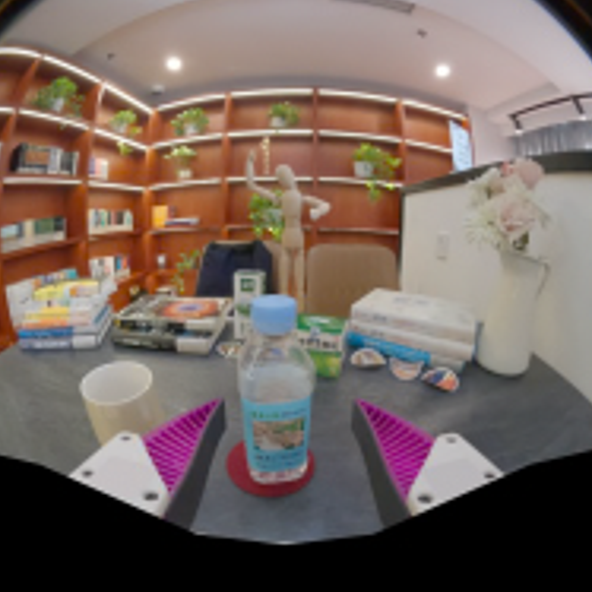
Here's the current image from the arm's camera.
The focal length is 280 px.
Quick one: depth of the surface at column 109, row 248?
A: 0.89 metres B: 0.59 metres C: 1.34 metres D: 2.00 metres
D
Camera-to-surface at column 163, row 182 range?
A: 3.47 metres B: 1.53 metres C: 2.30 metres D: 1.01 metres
C
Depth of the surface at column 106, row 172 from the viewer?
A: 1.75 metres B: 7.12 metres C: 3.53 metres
A
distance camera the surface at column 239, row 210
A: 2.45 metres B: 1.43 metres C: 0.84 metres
A
